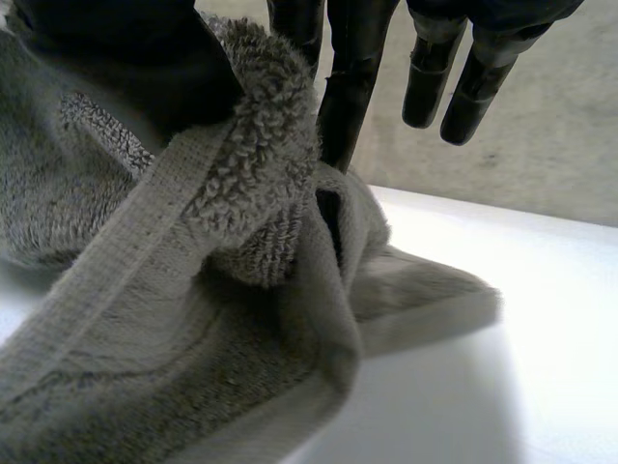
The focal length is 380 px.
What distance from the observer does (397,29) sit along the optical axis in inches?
24.46

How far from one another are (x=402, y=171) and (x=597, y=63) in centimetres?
30.3

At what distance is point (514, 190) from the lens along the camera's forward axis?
59.5cm

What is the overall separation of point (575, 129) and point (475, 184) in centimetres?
15.2

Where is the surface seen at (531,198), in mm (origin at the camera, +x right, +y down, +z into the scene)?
(350, -47, 586)

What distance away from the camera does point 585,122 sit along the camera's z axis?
1.760ft

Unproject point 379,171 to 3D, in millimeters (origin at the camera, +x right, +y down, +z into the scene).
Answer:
(132, -103, 686)

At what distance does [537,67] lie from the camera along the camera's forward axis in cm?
54.9

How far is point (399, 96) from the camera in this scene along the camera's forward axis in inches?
25.32

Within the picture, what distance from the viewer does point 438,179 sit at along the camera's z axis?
64.3 cm

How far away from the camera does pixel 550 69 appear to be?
54.1 centimetres

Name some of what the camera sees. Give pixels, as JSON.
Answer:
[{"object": "towel", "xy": [194, 320]}]

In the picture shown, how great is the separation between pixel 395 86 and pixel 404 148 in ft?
0.344

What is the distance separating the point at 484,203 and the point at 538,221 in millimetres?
93

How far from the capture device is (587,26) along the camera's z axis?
0.514 metres
